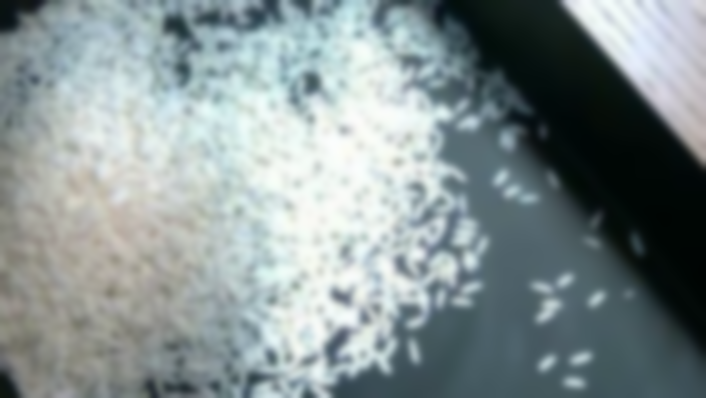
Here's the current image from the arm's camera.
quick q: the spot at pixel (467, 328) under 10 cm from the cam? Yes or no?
no
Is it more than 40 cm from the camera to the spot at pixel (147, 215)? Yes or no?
no
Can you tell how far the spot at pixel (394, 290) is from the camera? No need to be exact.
I'd say 23 cm.
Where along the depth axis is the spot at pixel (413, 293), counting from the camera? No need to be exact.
About 23 cm from the camera.
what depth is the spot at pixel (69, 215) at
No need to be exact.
I'd say 23 cm.
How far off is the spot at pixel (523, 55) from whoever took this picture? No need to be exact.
Maybe 23 cm.
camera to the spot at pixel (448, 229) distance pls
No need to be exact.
23 cm or so.
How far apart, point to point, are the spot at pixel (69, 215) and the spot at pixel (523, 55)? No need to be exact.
I get 14 cm.
